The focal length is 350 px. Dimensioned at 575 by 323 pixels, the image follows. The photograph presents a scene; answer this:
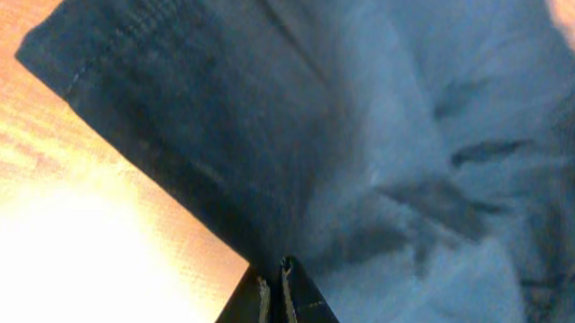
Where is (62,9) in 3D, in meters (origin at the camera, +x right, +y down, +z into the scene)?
(-0.132, -0.089, 0.196)

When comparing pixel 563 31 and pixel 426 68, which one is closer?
pixel 426 68

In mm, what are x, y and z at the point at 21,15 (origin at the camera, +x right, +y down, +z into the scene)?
(-151, -83, 189)

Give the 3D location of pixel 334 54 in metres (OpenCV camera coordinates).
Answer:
(0.034, -0.078, 0.253)

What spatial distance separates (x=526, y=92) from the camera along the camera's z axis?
33.4 centimetres

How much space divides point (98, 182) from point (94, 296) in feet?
0.230

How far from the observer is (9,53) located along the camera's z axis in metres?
0.188

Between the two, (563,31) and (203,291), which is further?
(563,31)

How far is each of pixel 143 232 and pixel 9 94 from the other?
110 millimetres

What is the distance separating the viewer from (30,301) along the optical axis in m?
0.199

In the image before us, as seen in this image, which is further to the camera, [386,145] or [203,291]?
[386,145]

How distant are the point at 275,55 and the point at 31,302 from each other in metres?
0.212

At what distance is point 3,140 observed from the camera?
7.46 inches

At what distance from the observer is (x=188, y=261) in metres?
0.231

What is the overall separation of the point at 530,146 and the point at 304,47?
25.0cm

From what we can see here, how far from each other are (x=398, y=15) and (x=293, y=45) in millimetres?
97

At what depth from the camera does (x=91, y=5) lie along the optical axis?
19.8 centimetres

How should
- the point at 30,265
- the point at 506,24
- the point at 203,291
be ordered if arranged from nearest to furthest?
the point at 30,265
the point at 203,291
the point at 506,24

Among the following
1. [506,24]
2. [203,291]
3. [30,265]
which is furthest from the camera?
[506,24]

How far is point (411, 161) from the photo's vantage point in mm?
290

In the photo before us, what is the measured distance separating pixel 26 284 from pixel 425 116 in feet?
1.001

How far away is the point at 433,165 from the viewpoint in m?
0.300

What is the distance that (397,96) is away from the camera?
11.07 inches
